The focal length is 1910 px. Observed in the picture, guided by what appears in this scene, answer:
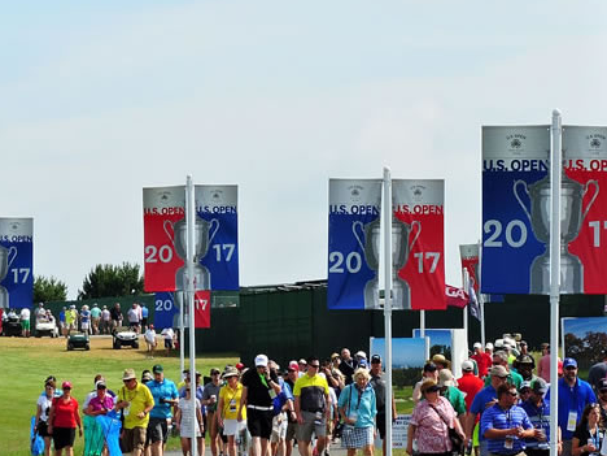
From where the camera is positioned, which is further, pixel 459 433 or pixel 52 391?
pixel 52 391

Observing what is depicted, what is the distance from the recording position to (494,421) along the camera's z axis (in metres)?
20.5

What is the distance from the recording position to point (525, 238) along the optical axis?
825 inches

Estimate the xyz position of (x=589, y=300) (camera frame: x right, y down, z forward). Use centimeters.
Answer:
(981, 250, 6520)

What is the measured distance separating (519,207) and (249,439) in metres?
11.3

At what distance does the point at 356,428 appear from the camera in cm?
2838

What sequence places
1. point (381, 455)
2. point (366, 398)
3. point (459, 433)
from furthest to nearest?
point (381, 455) → point (366, 398) → point (459, 433)

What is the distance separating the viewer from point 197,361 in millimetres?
74706

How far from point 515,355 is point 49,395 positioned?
8.22m

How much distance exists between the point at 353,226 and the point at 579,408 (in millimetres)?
5643

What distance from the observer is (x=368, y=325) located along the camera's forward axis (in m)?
59.4

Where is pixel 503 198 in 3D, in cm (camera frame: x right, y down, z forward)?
(223, -33, 2119)

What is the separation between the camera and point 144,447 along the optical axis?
32632mm

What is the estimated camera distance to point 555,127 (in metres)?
20.6

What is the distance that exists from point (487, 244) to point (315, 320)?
37.7 meters

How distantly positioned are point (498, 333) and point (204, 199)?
120 feet

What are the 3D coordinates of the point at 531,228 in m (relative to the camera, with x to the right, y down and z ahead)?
(2.50, 0.00, 20.88)

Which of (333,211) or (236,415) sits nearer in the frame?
(333,211)

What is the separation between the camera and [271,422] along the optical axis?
31.2m

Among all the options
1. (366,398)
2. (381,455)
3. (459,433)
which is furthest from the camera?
(381,455)

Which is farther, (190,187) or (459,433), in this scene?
(190,187)

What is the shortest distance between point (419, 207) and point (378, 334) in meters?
34.0

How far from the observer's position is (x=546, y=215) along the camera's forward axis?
68.7 ft
